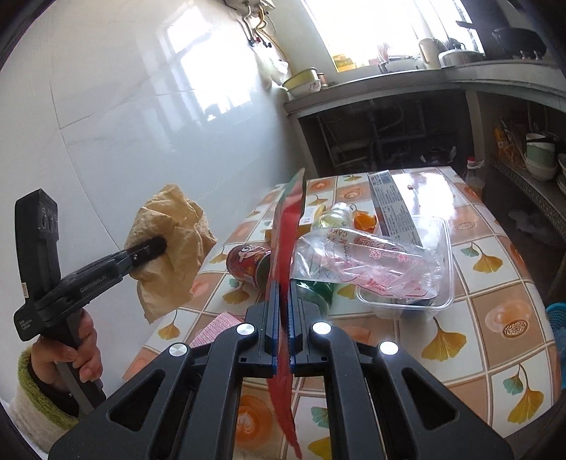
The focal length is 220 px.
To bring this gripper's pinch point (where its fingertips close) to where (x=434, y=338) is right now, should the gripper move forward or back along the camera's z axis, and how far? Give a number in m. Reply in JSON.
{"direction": "forward", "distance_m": 0.038}

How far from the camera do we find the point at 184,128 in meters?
0.469

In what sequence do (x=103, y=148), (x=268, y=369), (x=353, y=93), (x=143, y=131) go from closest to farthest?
1. (x=268, y=369)
2. (x=103, y=148)
3. (x=143, y=131)
4. (x=353, y=93)

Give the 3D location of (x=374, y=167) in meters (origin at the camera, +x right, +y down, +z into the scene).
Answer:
(0.693, -0.496, 1.461)

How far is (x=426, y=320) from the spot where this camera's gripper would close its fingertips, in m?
0.182

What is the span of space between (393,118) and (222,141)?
119.5 centimetres

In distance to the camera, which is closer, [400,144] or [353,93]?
[353,93]

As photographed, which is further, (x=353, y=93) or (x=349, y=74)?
(x=349, y=74)

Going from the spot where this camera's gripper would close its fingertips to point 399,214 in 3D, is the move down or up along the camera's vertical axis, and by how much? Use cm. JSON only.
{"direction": "up", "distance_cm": 6.2}

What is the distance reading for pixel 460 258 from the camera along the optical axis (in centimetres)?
24.9

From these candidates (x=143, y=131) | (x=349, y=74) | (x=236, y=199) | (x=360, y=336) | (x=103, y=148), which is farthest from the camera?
(x=349, y=74)

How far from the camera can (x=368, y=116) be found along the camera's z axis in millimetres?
1239

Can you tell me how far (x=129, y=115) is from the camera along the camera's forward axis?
0.323m

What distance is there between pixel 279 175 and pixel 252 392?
0.835 meters

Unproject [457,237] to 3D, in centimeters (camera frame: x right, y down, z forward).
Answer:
(30.0, 0.5, 28.1)

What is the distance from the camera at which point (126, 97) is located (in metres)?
0.307

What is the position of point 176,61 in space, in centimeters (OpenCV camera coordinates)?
(-30.0, -49.7, 42.4)

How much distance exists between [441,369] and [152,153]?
58.3 centimetres

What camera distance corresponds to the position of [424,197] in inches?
15.85

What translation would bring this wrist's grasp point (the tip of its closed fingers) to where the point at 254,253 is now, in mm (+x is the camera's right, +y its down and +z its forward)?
(-42, -7, 210)

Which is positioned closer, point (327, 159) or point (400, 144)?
point (400, 144)

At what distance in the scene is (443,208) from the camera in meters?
0.350

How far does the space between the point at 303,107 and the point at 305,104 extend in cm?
2.1

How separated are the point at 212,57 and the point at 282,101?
58.8cm

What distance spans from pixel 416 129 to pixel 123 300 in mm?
1679

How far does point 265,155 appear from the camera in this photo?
2.712 ft

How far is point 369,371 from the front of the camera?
6.0 centimetres
